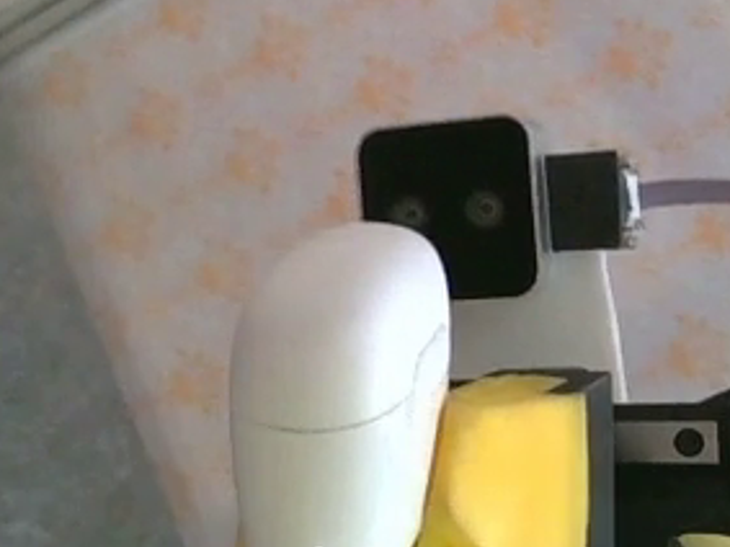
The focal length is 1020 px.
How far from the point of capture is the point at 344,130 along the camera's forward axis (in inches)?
31.78

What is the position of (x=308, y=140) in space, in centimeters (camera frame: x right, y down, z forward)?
(-4.5, -10.8, 81.6)

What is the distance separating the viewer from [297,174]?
0.818 meters

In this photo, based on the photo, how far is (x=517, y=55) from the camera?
2.520 ft

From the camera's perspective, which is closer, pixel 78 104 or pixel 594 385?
pixel 594 385

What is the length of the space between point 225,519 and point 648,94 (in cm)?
47.3

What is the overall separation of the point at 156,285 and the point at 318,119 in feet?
0.641

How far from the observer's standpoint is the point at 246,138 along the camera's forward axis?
0.830 m

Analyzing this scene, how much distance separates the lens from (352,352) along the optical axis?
0.397 feet

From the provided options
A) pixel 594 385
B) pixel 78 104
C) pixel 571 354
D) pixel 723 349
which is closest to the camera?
pixel 594 385

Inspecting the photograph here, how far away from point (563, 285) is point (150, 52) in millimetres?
694

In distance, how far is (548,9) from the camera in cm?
76.1

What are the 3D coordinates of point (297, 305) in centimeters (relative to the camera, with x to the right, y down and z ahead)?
(-0.8, 0.4, 12.4)

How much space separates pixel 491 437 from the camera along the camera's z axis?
14.6 cm

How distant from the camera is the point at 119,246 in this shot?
86.3 centimetres

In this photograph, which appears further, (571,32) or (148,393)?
(148,393)

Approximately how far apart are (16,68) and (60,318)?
251 millimetres

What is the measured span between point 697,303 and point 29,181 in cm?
52.6

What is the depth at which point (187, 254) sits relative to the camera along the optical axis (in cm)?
84.6

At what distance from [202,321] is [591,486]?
70.3 cm

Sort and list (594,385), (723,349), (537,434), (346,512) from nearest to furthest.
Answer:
(346,512) → (537,434) → (594,385) → (723,349)

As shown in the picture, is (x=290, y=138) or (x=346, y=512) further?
(x=290, y=138)

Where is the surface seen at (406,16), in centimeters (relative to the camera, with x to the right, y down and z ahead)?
(3.3, -20.3, 79.2)
